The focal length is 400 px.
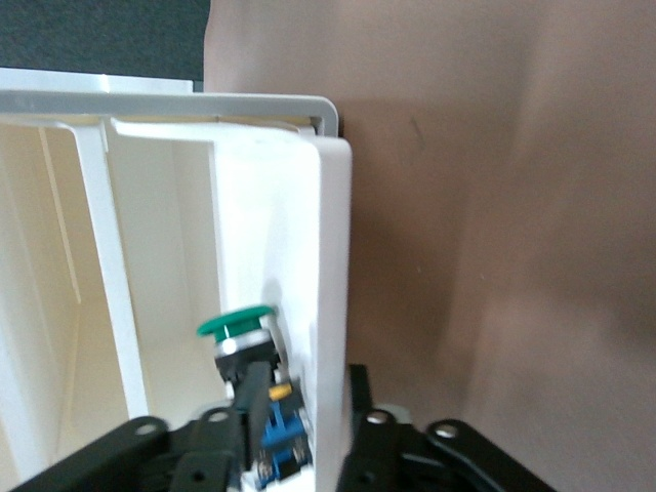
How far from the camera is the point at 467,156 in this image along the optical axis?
18.7 centimetres

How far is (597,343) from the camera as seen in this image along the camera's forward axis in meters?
0.14

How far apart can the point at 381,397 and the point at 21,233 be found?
11.63 inches

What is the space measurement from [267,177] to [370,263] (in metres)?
0.10

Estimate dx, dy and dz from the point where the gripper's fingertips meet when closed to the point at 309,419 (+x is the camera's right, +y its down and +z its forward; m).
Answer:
(0.000, 0.014, 0.015)

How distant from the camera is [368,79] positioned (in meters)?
0.25

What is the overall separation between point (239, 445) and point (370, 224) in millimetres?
184

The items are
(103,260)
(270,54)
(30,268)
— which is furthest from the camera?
(270,54)

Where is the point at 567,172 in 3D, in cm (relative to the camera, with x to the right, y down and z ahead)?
(8.8, -2.9, 14.6)

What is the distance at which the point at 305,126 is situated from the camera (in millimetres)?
275

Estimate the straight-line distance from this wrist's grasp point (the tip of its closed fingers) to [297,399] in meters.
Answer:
0.03

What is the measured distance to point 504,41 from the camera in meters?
0.16

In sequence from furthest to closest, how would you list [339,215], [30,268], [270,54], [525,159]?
[270,54]
[30,268]
[525,159]
[339,215]

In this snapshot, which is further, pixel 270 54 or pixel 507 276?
pixel 270 54

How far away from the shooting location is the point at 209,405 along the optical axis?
0.37 m

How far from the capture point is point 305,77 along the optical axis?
324 mm

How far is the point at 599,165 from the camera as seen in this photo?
0.14 m

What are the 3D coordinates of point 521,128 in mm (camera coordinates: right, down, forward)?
(77, -50, 161)

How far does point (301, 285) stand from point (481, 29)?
0.14 m

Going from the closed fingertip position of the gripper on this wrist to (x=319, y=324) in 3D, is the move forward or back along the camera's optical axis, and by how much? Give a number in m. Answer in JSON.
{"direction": "back", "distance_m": 0.024}

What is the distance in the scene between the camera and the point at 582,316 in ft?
0.48

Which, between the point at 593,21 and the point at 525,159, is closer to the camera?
the point at 593,21

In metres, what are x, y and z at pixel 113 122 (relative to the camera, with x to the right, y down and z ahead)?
(-0.121, -0.071, 0.218)

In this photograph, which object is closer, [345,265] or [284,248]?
[345,265]

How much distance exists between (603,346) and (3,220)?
341mm

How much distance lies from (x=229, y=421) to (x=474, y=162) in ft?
0.49

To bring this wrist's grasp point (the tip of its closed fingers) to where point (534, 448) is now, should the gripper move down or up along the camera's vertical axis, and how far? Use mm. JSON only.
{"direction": "down", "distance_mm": 25}
